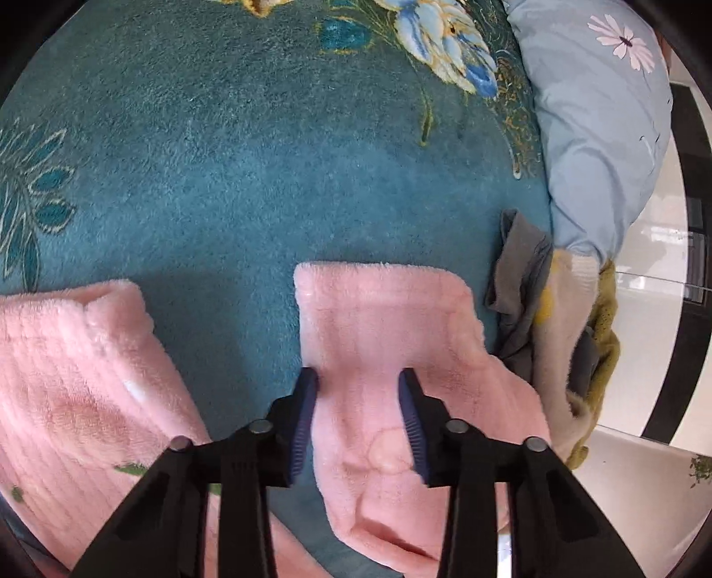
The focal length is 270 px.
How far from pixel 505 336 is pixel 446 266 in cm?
11.5

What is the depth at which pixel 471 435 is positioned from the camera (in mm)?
70

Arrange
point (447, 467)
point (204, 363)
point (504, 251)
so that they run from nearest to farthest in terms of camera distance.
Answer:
point (447, 467) < point (204, 363) < point (504, 251)

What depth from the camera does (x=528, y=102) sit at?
0.864 ft

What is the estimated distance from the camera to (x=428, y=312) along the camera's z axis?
13.1 centimetres

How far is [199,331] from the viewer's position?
4.03 inches

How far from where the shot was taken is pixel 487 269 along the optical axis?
208mm

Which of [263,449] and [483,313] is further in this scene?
[483,313]

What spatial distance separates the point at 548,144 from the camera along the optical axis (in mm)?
286

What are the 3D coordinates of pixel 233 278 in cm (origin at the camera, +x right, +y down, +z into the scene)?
(-5.1, -1.0, 10.9)

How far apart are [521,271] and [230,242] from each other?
23.7cm

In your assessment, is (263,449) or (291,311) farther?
(291,311)

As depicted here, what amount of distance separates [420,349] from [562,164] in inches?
15.46

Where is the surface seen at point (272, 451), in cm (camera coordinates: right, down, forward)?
(-2.4, 4.4, 6.9)

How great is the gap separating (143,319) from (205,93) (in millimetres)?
105

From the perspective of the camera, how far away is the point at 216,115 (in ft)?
0.302

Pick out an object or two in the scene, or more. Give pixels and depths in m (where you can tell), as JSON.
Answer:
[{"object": "light blue daisy quilt", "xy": [596, 124]}, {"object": "teal flowered blanket", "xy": [222, 177], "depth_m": 0.100}]

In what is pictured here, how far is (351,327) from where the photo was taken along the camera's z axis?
12.4 centimetres
